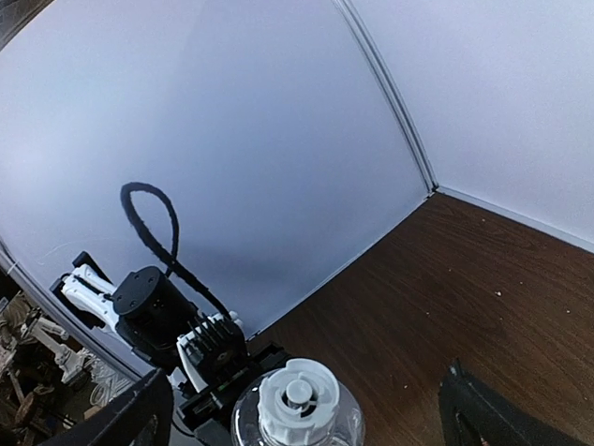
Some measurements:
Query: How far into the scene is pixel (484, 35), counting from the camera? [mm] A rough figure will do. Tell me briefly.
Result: Estimated at 406 mm.
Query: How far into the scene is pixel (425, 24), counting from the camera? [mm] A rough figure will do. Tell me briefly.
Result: Estimated at 506 mm.
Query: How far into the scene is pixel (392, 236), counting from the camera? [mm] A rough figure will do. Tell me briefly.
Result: Estimated at 783 mm.
